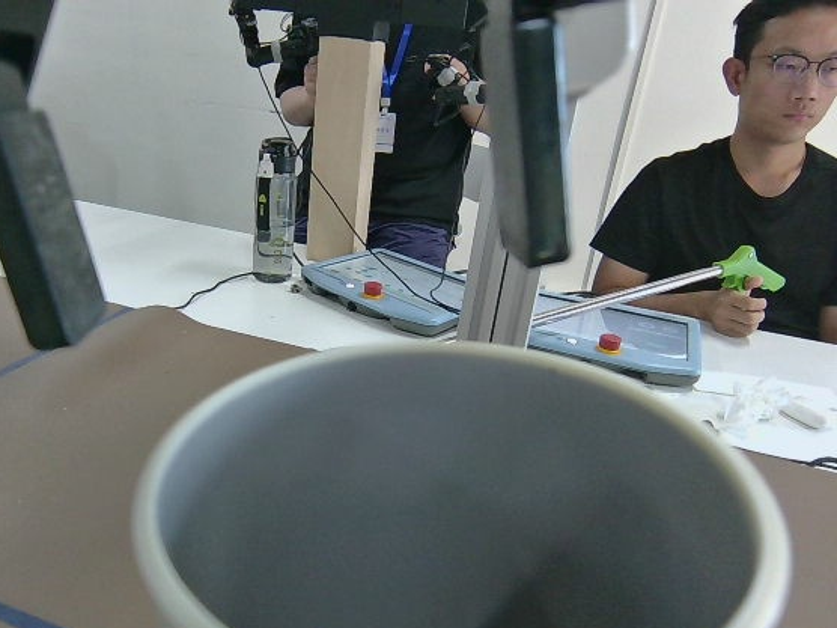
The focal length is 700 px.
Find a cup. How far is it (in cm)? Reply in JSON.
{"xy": [407, 533], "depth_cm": 12.9}
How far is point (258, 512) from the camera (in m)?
0.114
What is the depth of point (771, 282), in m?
1.162
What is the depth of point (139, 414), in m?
0.570
